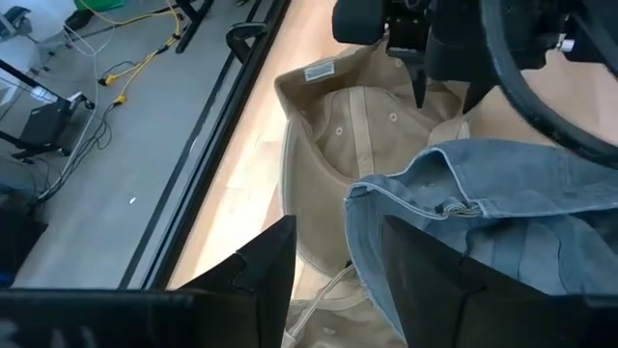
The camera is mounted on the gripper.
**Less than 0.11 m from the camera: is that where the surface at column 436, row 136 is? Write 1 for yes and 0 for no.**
0

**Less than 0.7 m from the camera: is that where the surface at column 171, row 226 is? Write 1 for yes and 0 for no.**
1

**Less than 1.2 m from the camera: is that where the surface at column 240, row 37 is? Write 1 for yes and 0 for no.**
1

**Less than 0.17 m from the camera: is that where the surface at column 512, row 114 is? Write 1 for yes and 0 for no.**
0

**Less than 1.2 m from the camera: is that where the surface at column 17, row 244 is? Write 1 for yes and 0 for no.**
0

